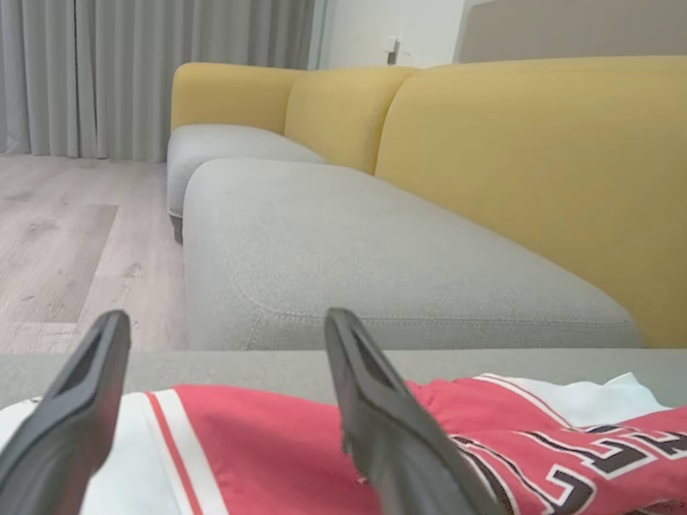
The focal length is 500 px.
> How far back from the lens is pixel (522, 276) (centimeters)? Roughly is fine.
Estimated at 74 centimeters.
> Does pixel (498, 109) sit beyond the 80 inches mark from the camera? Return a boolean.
False
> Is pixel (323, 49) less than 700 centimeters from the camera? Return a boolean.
True
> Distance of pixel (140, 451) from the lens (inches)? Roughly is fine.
About 8 inches from the camera.
